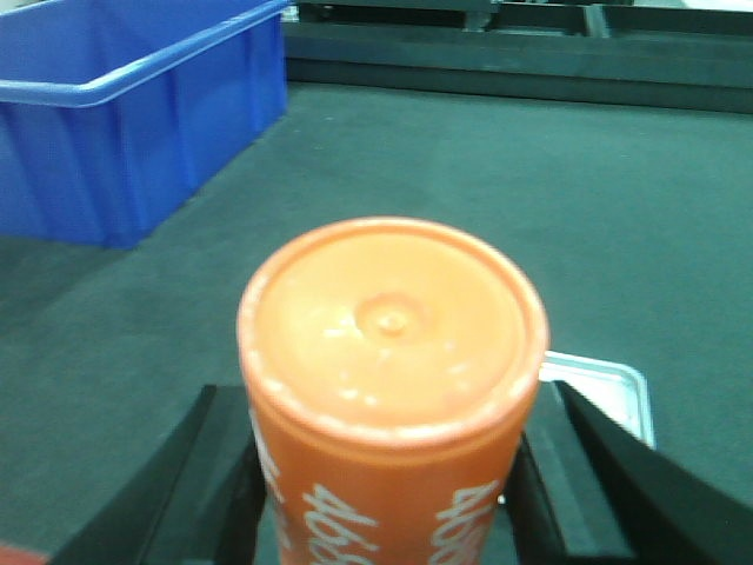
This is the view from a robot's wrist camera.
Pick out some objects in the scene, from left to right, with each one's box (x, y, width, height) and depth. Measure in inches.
- blue plastic bin: [0, 0, 287, 247], 20.8 in
- white tray: [540, 352, 115, 96], 17.1 in

